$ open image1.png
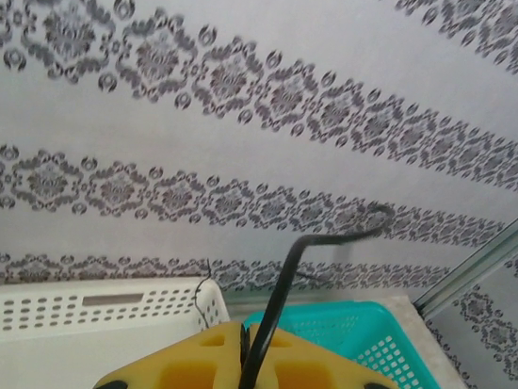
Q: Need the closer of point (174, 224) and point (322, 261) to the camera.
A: Point (174, 224) is in front.
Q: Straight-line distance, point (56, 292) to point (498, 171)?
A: ~59.7cm
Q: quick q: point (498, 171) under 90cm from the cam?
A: yes
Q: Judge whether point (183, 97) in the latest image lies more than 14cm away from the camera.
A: yes
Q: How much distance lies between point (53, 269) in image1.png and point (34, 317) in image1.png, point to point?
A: About 5.1cm apart.
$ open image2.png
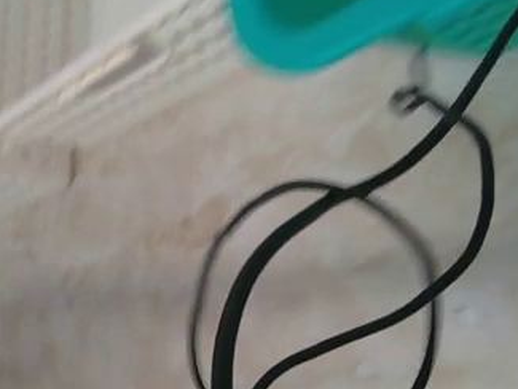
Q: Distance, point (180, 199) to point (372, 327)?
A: Somewhere around 15.0cm.
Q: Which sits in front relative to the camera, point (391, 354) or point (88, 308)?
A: That's point (391, 354).
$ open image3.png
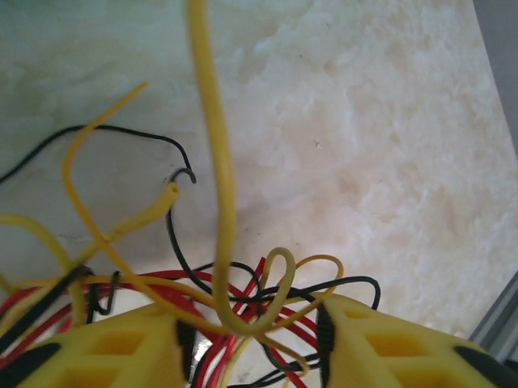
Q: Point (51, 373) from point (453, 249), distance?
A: Roughly 30.7cm.
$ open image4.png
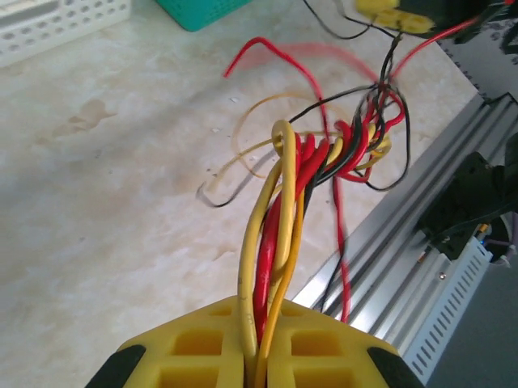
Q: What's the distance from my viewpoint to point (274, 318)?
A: Approximately 6.6cm.
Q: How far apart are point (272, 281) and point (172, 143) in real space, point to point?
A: About 29.6cm.
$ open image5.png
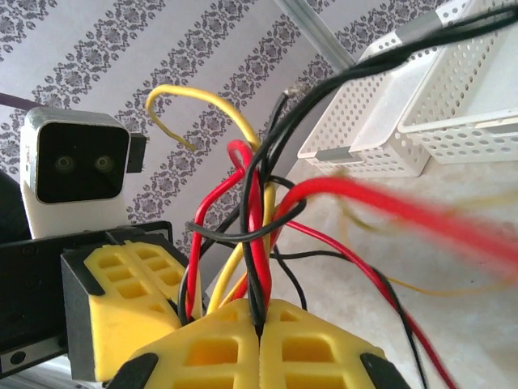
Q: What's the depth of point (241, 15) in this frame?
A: About 74.7cm.
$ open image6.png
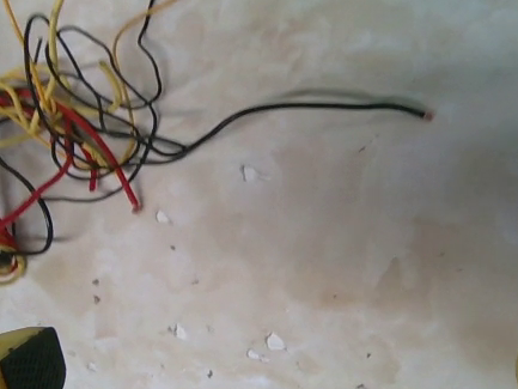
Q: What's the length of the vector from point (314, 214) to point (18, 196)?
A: 19.0cm or so.
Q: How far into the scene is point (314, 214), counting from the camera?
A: I'd estimate 19.5cm.
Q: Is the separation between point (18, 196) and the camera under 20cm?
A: no
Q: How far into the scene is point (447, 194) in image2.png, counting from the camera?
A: Maybe 25.7cm.
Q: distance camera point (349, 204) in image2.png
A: 28.8cm, roughly.
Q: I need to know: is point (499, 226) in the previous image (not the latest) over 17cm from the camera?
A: yes
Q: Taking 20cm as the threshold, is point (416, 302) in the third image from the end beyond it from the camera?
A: yes
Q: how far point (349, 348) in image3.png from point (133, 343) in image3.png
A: Straight line: 4.8cm.
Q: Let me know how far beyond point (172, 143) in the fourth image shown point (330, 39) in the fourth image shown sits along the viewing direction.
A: It's 14.5cm farther away.
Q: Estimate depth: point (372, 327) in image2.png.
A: About 26.6cm.
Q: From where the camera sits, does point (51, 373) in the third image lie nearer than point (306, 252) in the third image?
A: yes
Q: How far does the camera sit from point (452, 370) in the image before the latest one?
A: The camera is 26.2cm from point (452, 370) in the image before the latest one.
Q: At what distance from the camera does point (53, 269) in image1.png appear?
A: Point (53, 269) in image1.png sits about 38.6cm away.
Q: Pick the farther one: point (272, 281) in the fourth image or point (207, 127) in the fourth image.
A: That would be point (207, 127) in the fourth image.
